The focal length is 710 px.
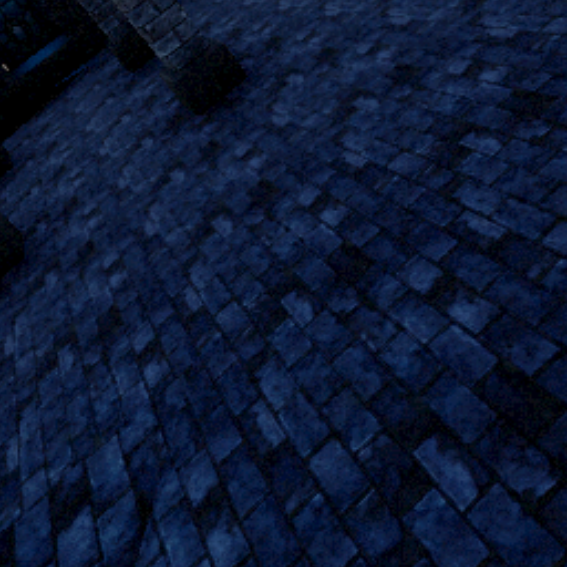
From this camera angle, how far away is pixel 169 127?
7968mm

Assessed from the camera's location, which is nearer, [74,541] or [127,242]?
[74,541]

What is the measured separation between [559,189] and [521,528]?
1.73 metres

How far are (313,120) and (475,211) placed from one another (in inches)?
93.3

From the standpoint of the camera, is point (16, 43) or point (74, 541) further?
point (16, 43)

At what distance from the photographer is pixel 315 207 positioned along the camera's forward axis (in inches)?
193

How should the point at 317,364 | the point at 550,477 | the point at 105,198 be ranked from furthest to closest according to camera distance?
the point at 105,198
the point at 317,364
the point at 550,477

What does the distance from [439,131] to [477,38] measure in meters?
1.14

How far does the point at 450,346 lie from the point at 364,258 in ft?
3.19

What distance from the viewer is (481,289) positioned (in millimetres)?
3482

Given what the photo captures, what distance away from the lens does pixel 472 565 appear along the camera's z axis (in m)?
2.67

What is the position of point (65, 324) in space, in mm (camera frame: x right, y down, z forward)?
(-1745, 274, 5886)

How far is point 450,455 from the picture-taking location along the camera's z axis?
3.00 meters

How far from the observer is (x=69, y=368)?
533cm

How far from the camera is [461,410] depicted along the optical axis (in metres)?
3.10

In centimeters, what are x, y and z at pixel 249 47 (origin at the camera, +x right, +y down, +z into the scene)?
(-43, -296, 844)

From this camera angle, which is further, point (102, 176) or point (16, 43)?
point (16, 43)

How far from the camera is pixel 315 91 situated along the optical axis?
629 centimetres

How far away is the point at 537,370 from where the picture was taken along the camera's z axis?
301 centimetres

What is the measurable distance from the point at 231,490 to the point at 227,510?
95 mm

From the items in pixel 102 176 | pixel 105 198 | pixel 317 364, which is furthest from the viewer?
pixel 102 176

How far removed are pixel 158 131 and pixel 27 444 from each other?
4199 mm

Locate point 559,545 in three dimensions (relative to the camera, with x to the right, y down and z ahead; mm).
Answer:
(905, 824, 2540)
